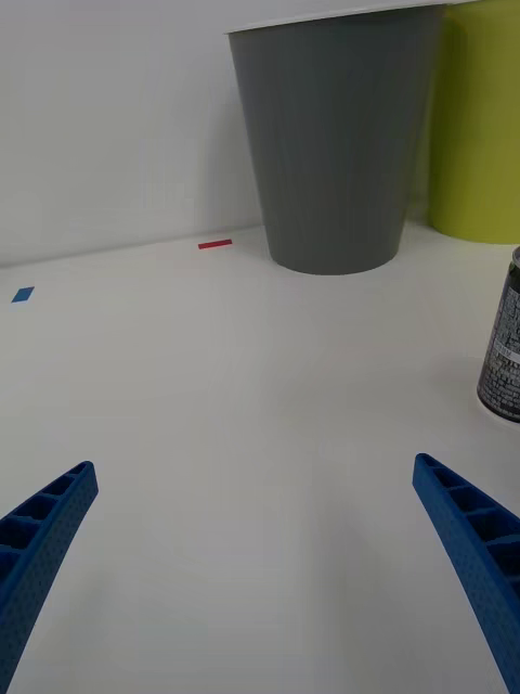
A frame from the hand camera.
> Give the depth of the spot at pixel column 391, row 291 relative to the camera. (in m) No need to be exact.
0.43 m
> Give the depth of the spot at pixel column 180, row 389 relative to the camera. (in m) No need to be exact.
0.33 m
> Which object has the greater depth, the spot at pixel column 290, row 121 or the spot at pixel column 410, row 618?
The spot at pixel column 290, row 121
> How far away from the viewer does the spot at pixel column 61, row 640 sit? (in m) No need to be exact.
0.19 m
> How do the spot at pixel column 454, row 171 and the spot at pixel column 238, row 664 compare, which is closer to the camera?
The spot at pixel column 238, row 664
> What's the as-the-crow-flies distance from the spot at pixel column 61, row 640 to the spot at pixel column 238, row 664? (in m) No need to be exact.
0.08 m
